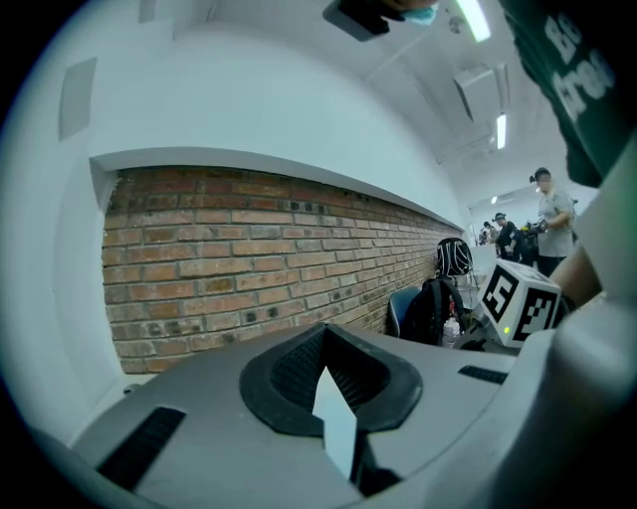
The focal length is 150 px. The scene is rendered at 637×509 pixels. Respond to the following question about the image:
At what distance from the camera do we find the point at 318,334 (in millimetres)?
94

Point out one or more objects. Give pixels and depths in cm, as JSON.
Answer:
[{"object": "dark bag", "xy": [438, 297], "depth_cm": 61.7}]

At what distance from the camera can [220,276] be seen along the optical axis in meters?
0.43

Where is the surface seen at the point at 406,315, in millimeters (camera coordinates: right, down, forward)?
(476, 348, 732)

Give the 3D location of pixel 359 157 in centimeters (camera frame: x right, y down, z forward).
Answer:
(20.3, -49.8, 69.0)

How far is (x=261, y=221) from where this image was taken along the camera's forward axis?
535mm

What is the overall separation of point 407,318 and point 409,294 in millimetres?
235

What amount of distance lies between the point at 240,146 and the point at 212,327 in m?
0.58

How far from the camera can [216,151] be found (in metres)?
0.35

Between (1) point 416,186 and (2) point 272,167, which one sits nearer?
(2) point 272,167

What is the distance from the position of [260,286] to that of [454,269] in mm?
1688

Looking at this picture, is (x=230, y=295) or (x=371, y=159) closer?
(x=230, y=295)

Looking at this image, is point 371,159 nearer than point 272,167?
No

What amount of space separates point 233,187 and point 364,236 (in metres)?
0.69

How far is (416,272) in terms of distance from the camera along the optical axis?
3.715 feet

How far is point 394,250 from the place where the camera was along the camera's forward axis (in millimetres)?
985

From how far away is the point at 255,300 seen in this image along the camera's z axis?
0.48 m

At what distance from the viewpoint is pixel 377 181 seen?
73.9cm
